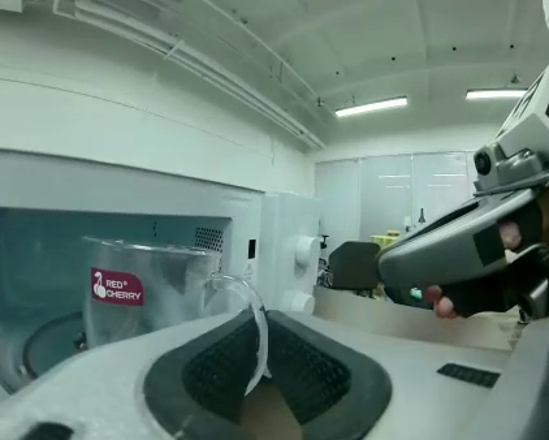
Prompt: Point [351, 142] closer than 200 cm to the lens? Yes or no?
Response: no

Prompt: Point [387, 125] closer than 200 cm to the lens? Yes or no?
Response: no

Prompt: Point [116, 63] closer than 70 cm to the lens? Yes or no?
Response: no

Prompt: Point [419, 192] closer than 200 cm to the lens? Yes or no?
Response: no

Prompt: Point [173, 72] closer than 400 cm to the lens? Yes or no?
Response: yes

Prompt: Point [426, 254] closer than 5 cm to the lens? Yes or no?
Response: no

